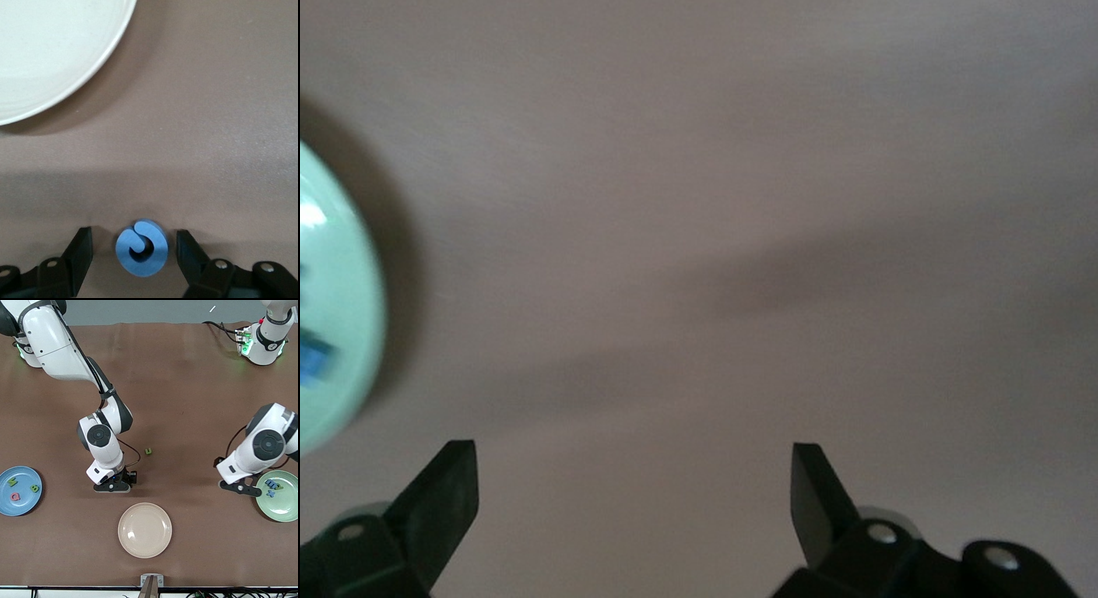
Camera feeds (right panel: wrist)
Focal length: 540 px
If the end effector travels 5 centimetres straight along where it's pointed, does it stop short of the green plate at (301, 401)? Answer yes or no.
yes

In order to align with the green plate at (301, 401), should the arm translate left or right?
left

